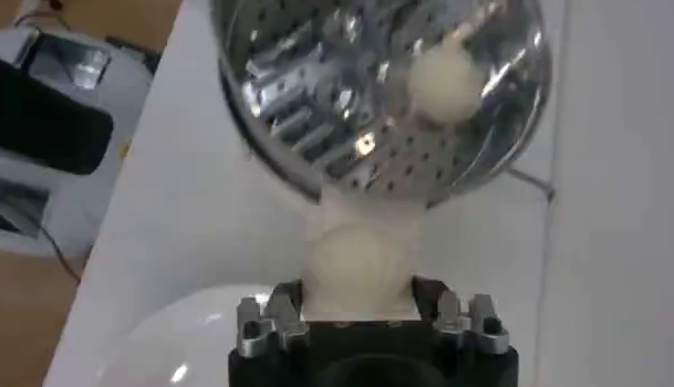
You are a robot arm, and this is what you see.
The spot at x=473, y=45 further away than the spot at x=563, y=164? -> no
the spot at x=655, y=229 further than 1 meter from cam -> no
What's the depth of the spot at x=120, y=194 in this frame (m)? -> 0.44
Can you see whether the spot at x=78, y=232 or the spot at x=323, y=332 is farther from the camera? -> spot at x=78, y=232
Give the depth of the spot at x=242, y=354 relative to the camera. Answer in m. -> 0.12
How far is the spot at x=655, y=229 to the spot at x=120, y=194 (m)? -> 0.79
